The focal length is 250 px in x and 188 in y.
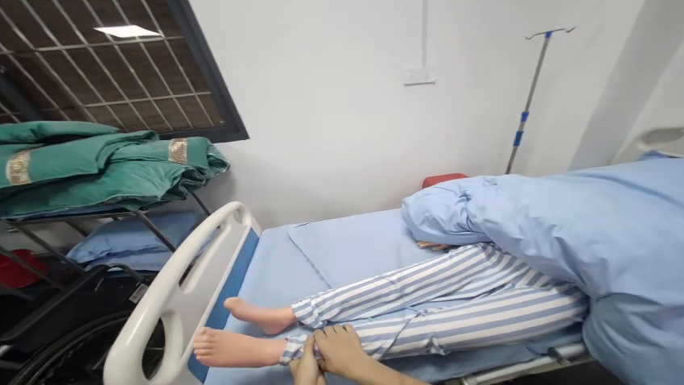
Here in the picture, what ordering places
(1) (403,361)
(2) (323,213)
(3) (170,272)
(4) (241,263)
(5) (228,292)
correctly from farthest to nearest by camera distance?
(2) (323,213) > (4) (241,263) > (5) (228,292) > (3) (170,272) > (1) (403,361)

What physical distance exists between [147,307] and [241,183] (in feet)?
5.819

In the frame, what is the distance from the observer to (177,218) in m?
1.570

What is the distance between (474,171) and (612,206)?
1.358m

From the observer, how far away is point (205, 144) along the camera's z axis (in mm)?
1408

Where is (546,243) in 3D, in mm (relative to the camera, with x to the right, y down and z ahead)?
(456, 147, 497)

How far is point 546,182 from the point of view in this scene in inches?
24.65

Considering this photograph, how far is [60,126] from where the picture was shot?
1215mm

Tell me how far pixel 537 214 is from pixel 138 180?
50.98 inches

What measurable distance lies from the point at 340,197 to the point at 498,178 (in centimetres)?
125.5

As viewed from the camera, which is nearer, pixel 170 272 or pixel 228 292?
pixel 170 272

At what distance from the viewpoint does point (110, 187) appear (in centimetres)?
101.0

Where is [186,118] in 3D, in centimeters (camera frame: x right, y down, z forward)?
(-84.1, -50.7, 158.7)

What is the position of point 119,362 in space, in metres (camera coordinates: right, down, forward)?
(-0.367, 0.370, 0.396)

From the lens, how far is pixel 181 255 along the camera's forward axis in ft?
2.096

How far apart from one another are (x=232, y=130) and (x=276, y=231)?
0.793 meters

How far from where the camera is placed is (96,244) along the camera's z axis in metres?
1.425

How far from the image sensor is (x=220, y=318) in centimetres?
67.3

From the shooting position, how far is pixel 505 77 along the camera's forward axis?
4.561 feet

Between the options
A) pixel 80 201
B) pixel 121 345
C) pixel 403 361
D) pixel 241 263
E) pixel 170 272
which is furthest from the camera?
pixel 80 201

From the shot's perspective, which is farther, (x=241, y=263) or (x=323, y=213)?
(x=323, y=213)

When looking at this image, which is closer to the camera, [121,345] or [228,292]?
[121,345]

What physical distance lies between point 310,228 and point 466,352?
896 mm
